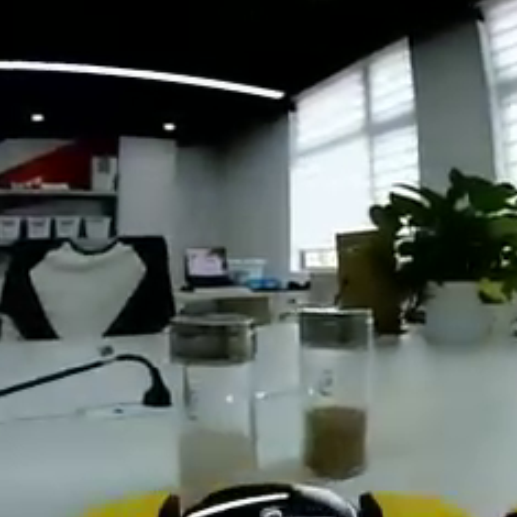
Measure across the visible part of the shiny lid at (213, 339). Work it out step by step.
Real size ≈ 4.9 cm
Opposite edges: (170, 339), (254, 339)
Size in the image = 254 - 170 = 84 px
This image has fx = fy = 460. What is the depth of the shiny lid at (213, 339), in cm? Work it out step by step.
Distance = focal length * real size / size in the image = 460 * 4.9 / 84 = 26.8 cm
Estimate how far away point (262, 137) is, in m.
4.883
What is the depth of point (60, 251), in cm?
115.0
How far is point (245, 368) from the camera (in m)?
0.273
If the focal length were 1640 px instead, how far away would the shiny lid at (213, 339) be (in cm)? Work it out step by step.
Distance = focal length * real size / size in the image = 1640 * 4.9 / 84 = 95.7 cm
